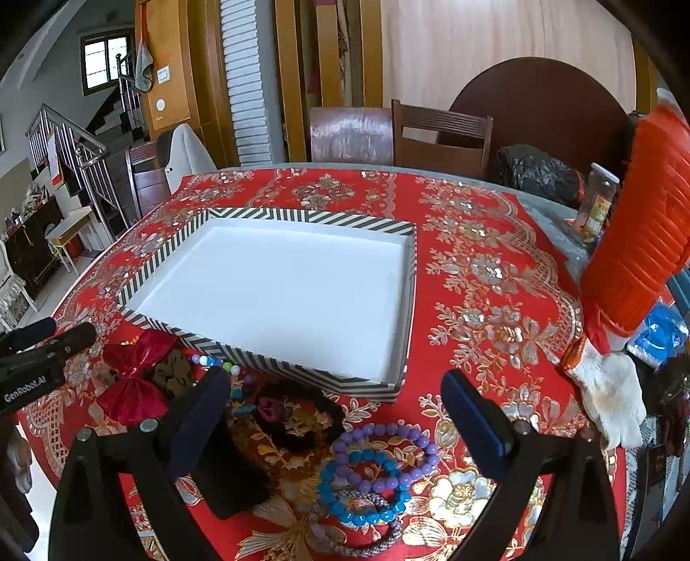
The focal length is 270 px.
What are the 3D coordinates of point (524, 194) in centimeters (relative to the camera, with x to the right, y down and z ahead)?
(50.4, -26.6, 52.4)

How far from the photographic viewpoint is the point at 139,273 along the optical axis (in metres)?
0.278

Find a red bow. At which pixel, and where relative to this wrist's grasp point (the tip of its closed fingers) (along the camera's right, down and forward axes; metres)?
(134, 380), offset (-0.162, 0.032, 0.032)

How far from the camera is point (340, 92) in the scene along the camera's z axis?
847mm

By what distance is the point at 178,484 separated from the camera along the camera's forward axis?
0.142m

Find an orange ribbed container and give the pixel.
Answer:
[638,225]

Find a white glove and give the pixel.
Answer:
[608, 393]

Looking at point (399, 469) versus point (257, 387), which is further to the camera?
point (257, 387)

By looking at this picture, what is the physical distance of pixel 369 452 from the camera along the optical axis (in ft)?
0.534

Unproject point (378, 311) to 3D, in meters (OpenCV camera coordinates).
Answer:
(0.046, 0.016, 0.264)

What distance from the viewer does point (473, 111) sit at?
782mm

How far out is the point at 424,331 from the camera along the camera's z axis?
0.246 meters

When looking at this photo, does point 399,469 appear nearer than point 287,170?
Yes

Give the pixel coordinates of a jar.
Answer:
(597, 203)

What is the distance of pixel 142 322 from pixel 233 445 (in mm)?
171

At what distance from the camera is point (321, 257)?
328 millimetres

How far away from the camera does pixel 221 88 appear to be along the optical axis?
0.851m

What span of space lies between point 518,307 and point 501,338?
62 mm

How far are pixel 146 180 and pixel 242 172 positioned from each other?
736mm

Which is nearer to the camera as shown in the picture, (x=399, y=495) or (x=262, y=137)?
(x=399, y=495)

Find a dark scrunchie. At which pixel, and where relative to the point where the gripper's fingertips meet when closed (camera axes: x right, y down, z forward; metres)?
[298,414], offset (-0.028, 0.057, 0.061)

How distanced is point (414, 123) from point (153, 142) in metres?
1.067
